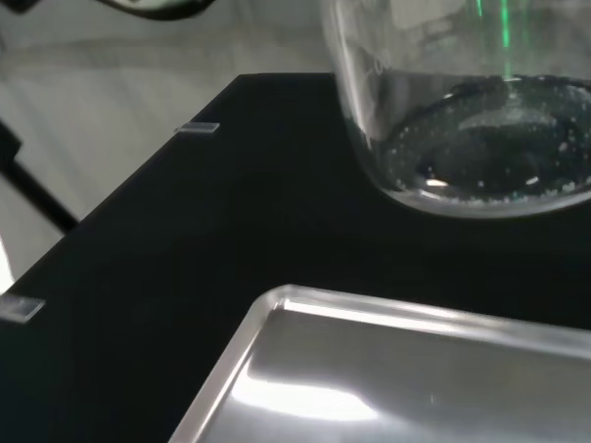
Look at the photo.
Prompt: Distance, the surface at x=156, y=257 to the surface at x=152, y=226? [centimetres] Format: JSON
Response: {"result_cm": 4.7}

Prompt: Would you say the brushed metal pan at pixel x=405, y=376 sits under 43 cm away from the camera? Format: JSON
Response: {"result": true}

